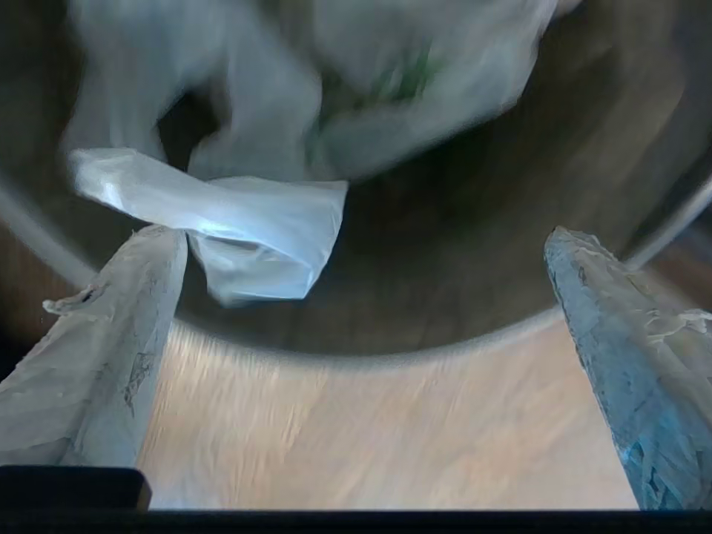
What is the distance between the camera and the surface at <37, 287>?
1) 44 centimetres
2) 80 centimetres
1
Which object has the greater depth, the surface at <193, 499> or the surface at <170, 377>?
1) the surface at <193, 499>
2) the surface at <170, 377>
1
Which is the more distant of the surface at <36, 268> and the surface at <572, 376>?
1) the surface at <572, 376>
2) the surface at <36, 268>
1
Length of the straight line joining the surface at <193, 499> and the surface at <572, 376>?
1) 63 centimetres
2) 37 centimetres
3) 21 centimetres
4) 108 centimetres
1
